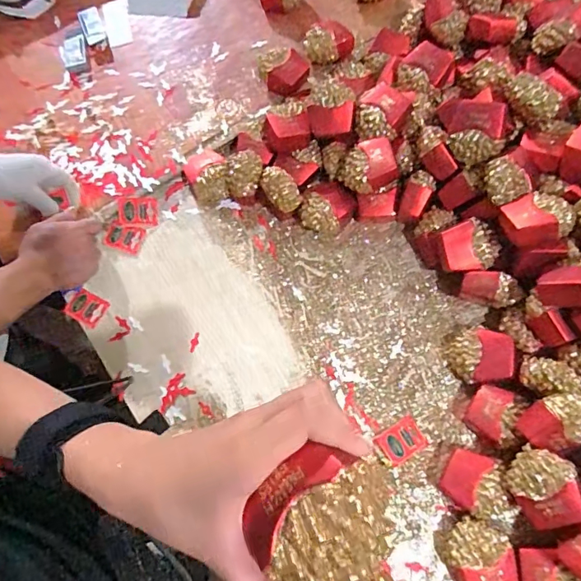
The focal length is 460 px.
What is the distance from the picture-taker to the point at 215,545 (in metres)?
0.243

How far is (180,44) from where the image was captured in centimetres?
85.7

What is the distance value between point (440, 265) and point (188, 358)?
38.3cm

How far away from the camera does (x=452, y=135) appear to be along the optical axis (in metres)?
0.632

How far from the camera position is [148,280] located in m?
0.711

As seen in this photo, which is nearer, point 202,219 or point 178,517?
point 178,517

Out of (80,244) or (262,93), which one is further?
(262,93)

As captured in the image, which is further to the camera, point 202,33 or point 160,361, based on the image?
point 202,33

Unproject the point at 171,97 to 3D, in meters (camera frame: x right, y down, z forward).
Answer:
(-0.209, -0.338, 0.815)

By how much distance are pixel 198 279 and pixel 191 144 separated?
23.4cm

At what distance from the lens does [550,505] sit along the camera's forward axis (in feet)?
1.702

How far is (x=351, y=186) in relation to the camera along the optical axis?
2.223 feet

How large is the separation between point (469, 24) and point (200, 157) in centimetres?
49.0

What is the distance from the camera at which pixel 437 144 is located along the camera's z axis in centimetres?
64.9

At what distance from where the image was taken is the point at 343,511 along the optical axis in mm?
228

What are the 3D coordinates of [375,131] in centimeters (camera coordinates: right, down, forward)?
(12.5, -23.3, 68.1)

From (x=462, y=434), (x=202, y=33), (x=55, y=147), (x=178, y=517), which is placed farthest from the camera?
(x=202, y=33)

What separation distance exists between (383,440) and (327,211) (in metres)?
0.337

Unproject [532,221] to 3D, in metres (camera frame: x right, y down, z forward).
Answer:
(0.296, -0.084, 0.567)

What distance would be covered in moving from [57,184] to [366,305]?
0.511m

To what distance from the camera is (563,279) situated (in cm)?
54.1

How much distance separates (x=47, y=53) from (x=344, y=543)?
99.6cm

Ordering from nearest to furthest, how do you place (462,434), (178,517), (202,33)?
(178,517) < (462,434) < (202,33)
